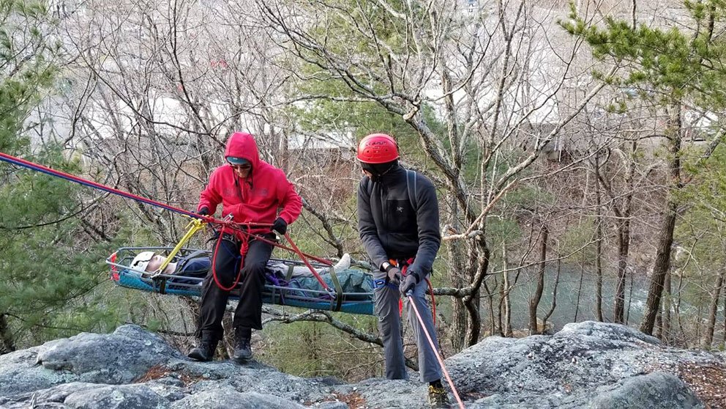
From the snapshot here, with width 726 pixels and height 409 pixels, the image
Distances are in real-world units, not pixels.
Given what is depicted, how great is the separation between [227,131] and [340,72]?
166 inches

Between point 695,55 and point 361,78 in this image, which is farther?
point 361,78

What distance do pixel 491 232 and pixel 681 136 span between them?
18.1ft

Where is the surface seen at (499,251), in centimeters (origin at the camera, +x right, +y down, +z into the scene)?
(397, 135, 1617)

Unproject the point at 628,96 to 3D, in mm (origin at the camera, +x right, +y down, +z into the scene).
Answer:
(3188, -1297, 6688)

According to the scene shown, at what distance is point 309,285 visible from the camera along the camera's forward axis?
539 centimetres

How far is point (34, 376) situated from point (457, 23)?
27.6 ft

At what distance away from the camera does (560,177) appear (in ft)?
61.0

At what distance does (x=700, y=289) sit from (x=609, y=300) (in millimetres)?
5798

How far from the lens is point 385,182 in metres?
4.26

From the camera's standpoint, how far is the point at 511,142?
1425cm

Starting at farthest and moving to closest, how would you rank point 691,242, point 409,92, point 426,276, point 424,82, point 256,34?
point 691,242, point 256,34, point 409,92, point 424,82, point 426,276

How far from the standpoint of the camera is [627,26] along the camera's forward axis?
4.56m

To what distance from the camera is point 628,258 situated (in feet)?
58.3

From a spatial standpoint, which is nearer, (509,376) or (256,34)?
(509,376)

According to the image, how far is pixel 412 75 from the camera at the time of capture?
10.7 meters

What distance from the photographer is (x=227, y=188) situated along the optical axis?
5027mm

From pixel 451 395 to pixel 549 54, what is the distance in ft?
41.0

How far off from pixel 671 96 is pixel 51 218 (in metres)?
7.13

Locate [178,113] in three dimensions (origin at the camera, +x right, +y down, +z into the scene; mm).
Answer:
(-3295, -1625, 9922)

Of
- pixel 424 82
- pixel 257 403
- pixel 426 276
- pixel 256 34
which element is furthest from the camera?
pixel 256 34

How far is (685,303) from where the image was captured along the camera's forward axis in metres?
16.9

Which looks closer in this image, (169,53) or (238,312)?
(238,312)
